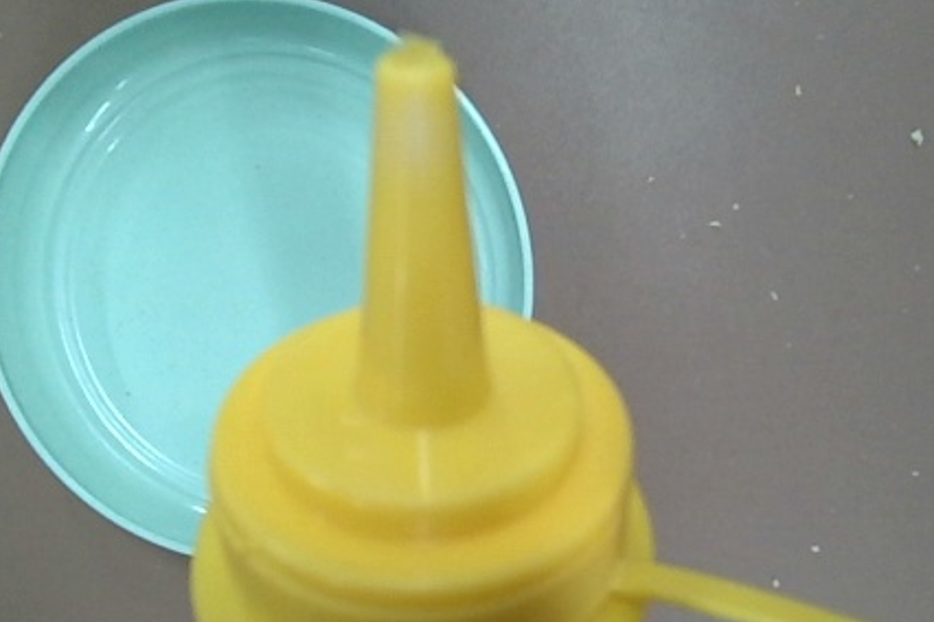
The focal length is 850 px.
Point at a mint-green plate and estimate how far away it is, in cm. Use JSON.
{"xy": [176, 198], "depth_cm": 31.2}
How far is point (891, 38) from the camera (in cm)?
30.1
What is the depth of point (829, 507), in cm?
32.0
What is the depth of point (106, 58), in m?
0.290
